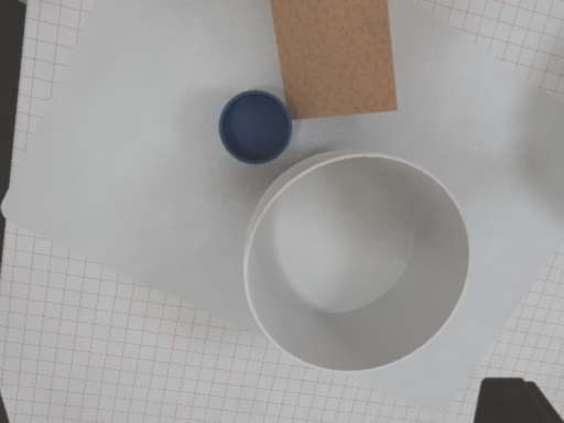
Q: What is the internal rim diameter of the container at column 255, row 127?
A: Around 40 millimeters.
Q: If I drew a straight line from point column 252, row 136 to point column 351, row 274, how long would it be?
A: Around 118 millimeters.
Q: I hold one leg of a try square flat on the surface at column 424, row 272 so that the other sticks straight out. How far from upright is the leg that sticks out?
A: Around 80°.
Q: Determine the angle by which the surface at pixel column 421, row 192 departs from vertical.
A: Around 10°.
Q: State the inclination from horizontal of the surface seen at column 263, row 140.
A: Around 0°.
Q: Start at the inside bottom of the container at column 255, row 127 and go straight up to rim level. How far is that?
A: Around 19 millimeters.
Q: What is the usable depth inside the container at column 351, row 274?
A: Around 60 millimeters.
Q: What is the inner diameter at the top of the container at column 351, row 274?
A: Around 127 millimeters.
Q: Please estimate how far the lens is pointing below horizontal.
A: Around 74°.
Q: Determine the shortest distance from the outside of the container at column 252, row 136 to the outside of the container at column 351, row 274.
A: Around 10 millimeters.
